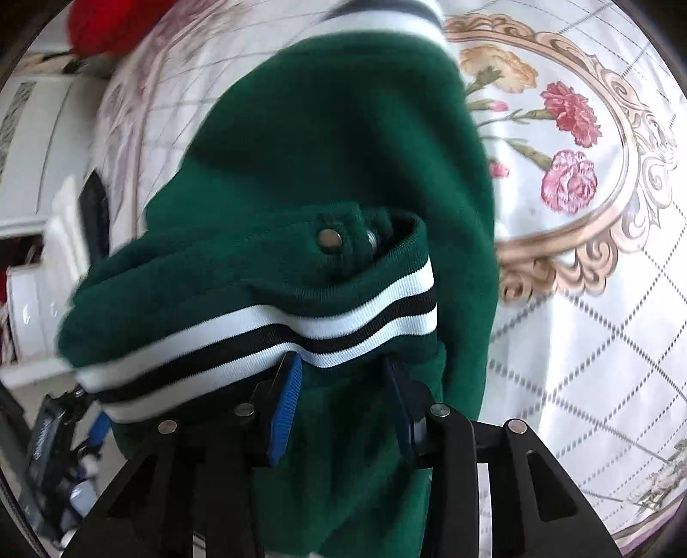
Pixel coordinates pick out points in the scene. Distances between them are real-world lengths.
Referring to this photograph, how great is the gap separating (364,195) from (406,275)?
0.046 m

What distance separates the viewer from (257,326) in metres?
0.104

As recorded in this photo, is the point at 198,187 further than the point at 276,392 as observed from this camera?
Yes

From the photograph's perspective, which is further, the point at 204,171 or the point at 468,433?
the point at 204,171

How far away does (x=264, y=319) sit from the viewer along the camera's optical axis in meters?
0.104

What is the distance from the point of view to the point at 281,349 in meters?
0.108

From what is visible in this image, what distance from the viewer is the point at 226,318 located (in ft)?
0.330

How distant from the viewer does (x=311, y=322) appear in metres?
0.101

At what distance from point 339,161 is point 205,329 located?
98mm

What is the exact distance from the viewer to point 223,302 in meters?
0.100

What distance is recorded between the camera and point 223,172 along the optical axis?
4.99 inches

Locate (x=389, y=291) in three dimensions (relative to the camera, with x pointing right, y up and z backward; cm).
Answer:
(1.9, 0.0, -10.3)

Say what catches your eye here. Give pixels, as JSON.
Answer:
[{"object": "white dresser", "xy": [33, 141]}, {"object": "metal snap", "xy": [328, 237]}, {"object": "white quilted bedspread", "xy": [601, 326]}, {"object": "dark green jacket", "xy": [335, 141]}]

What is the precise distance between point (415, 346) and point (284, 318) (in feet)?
0.190

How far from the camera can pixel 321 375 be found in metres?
0.114

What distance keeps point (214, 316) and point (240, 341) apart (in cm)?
1.5

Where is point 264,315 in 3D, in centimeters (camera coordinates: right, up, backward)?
(-3.1, -1.0, -10.4)
